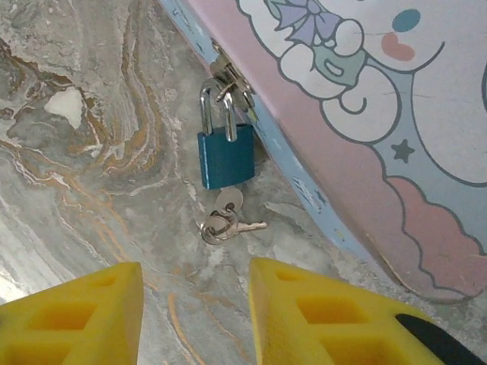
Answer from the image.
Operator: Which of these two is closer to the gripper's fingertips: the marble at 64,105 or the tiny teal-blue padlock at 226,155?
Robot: The tiny teal-blue padlock
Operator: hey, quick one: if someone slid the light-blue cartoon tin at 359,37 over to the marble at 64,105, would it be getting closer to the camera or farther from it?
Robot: Farther
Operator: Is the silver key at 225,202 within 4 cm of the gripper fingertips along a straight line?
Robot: No
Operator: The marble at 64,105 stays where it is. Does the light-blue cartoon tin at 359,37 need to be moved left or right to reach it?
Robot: Left
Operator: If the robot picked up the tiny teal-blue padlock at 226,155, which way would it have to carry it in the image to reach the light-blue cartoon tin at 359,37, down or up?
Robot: Up
